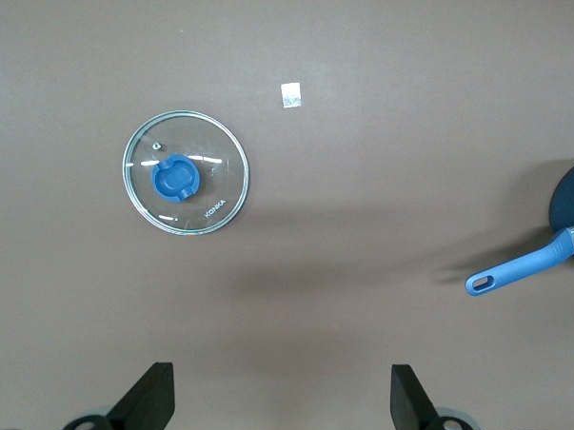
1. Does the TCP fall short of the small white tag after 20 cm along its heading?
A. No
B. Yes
B.
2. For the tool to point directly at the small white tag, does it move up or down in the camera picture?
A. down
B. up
B.
